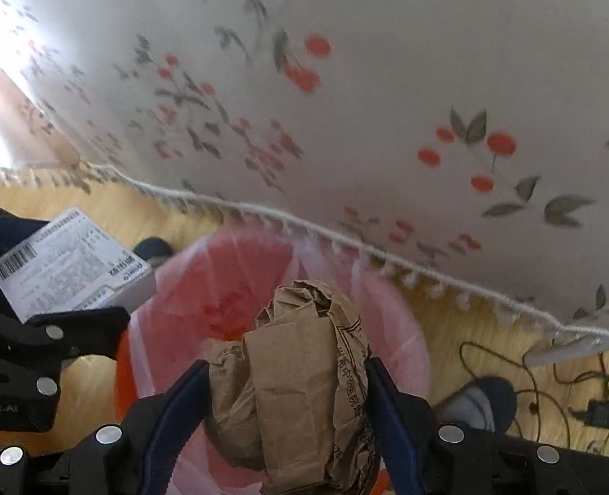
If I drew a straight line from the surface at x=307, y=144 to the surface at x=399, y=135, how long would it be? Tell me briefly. Close to 5.3 cm.
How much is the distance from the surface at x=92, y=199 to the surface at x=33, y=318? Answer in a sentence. They're about 76.8 cm apart.
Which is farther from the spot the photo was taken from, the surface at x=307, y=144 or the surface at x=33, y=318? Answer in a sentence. The surface at x=307, y=144 is more distant.
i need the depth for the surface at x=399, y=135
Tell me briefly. Estimated at 13.9 cm.
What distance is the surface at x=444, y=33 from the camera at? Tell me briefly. About 8.7 cm.
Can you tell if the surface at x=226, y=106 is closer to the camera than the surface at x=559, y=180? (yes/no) no
